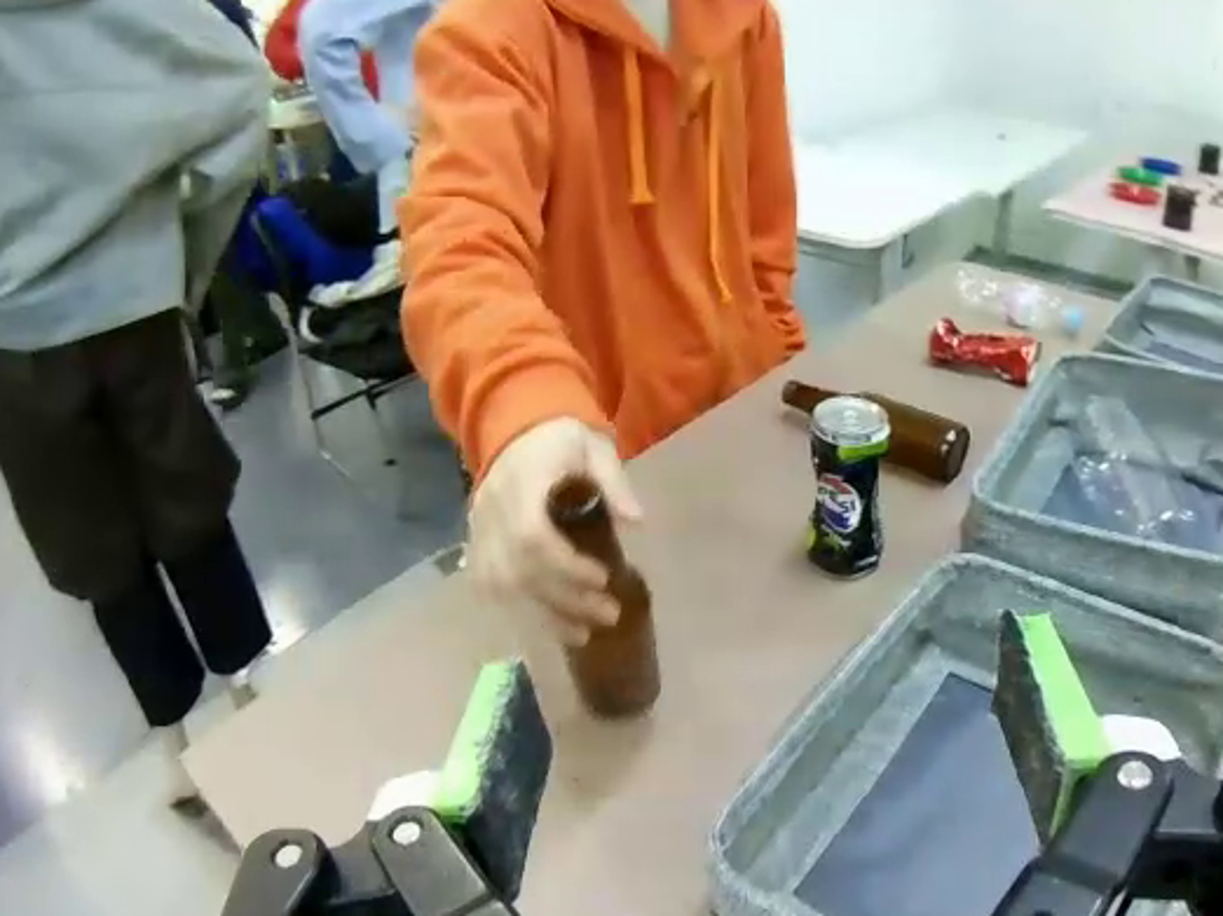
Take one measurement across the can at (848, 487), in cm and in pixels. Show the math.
Physical span ≈ 13.8 cm
Opposite edges: (847, 577), (851, 397)
Span in the image = sqrt((851 - 847)^2 + (577 - 397)^2) = 180 px
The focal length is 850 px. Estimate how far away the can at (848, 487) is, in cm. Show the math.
Depth = focal length * physical span / span in the image = 850 * 13.8 / 180 = 65.2 cm
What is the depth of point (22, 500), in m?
0.949
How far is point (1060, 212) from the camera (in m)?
1.892
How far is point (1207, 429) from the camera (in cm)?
72.7
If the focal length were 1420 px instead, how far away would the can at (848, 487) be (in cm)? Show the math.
Depth = focal length * physical span / span in the image = 1420 * 13.8 / 180 = 108.9 cm
